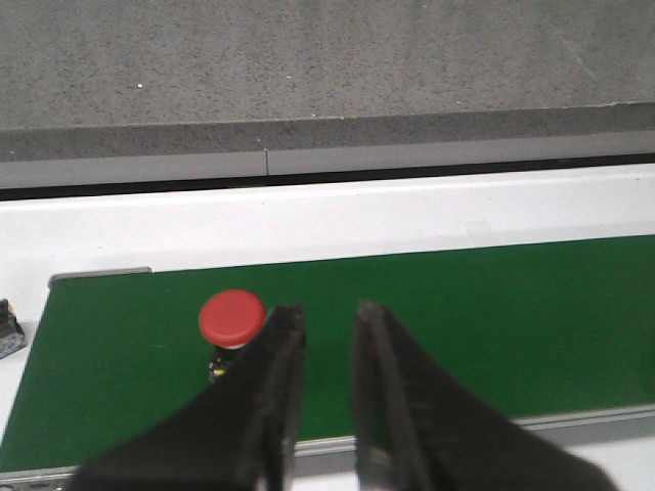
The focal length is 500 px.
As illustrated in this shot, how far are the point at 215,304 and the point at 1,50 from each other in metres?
0.484

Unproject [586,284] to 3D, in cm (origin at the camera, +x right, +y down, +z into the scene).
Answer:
(21.0, 5.0, 41.1)

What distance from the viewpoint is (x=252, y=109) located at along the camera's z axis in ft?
1.703

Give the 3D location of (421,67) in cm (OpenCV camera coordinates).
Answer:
(10.8, -18.1, 58.6)

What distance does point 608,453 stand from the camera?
15.26 inches

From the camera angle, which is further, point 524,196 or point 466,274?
point 524,196

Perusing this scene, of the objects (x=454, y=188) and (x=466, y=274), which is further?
(x=454, y=188)

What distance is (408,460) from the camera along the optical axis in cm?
6.8

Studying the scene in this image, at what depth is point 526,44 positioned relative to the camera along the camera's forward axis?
62.9cm

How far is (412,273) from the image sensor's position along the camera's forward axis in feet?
1.362

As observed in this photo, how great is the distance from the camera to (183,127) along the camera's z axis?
503 millimetres

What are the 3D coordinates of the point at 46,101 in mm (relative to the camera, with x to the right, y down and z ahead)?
(-287, -124, 516)

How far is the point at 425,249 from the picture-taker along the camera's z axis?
521 mm

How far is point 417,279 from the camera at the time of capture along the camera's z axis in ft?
1.347

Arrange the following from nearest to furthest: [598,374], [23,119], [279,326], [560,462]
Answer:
[560,462] → [279,326] → [598,374] → [23,119]

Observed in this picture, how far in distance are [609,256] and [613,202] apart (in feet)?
0.578

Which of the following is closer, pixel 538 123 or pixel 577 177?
pixel 538 123

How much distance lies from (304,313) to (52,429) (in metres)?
0.181

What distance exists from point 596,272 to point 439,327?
0.485 ft

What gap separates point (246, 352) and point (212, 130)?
445mm

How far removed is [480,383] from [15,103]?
0.508 meters

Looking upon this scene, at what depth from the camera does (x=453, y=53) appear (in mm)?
610

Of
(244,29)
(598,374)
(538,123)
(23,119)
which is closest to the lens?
(598,374)
